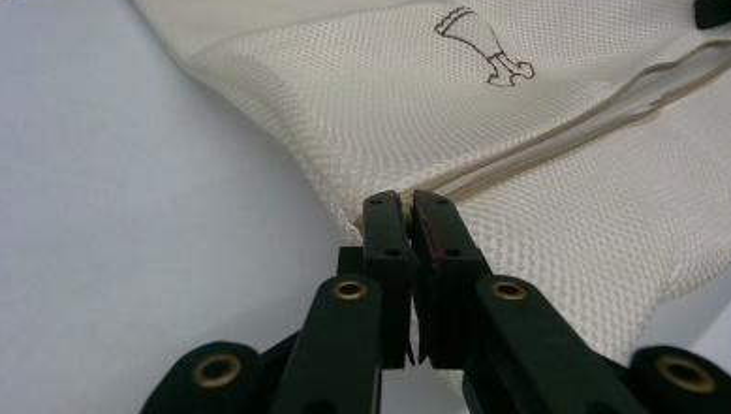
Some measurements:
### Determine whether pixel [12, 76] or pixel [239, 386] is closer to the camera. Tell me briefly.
Pixel [239, 386], it seems.

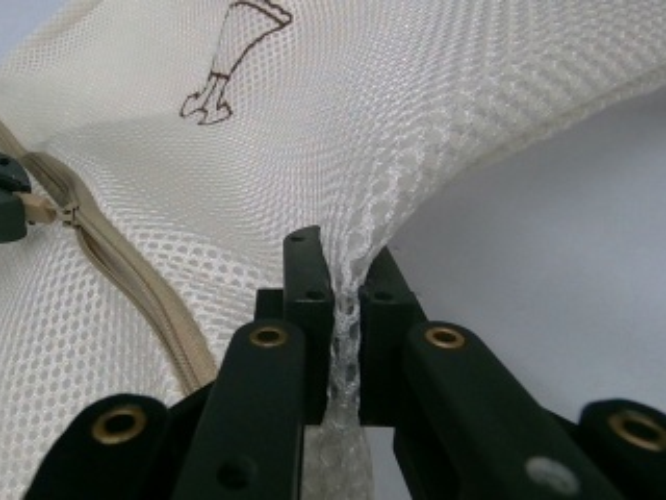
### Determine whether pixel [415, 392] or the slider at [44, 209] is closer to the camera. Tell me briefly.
Pixel [415, 392], it seems.

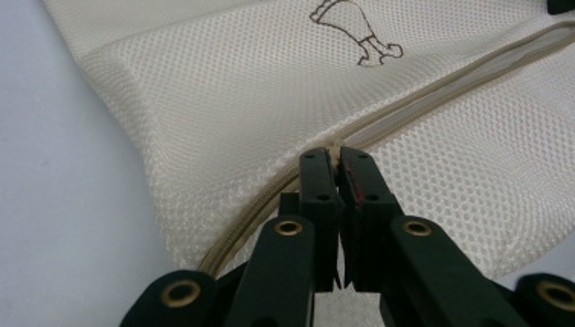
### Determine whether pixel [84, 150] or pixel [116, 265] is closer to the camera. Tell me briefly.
Pixel [116, 265], it seems.

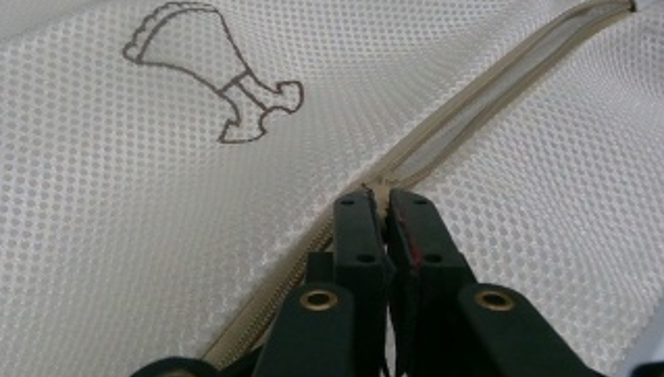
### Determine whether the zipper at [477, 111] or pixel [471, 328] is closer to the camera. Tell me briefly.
Pixel [471, 328], it seems.

